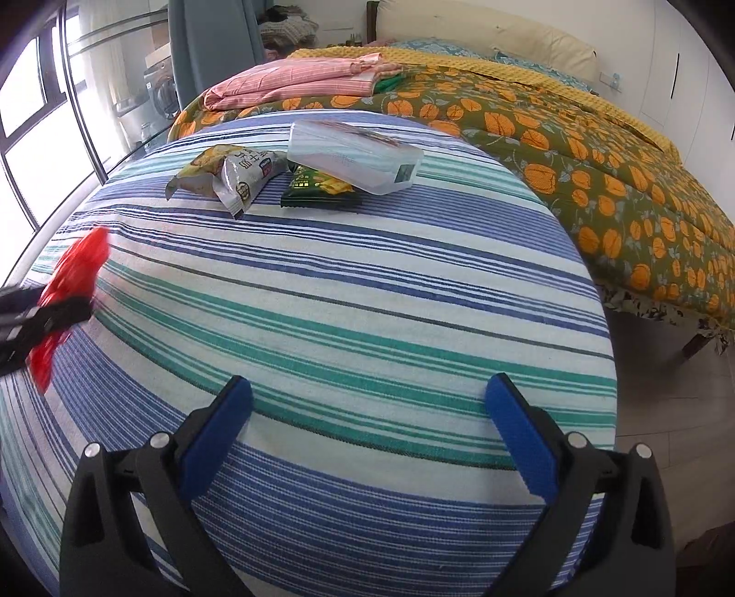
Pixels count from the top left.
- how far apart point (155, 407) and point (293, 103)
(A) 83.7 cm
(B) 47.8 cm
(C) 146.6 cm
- B
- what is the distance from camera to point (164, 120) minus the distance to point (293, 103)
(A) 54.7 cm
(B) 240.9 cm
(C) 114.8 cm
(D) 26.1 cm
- C
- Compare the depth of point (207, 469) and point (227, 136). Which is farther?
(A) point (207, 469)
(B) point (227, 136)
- B
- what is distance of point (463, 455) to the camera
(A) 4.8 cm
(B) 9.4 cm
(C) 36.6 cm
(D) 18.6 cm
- B
